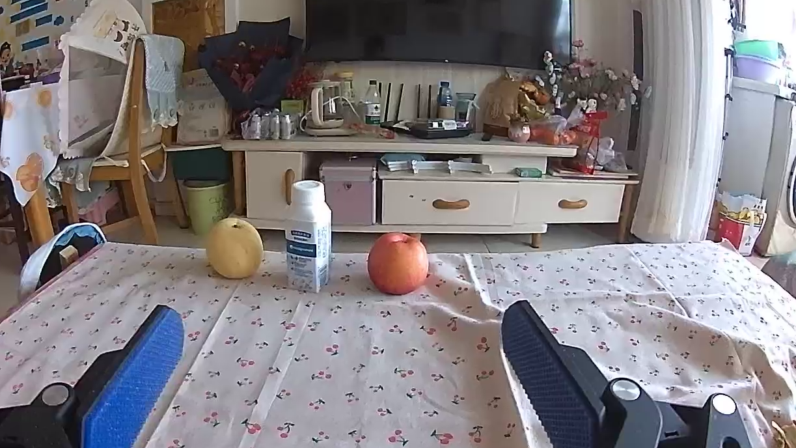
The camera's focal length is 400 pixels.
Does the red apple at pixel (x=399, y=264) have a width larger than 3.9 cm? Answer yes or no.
Yes
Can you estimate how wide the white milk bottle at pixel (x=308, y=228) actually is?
Something like 5.6 cm.
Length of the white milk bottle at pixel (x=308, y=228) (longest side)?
My estimate is 14.0 cm.
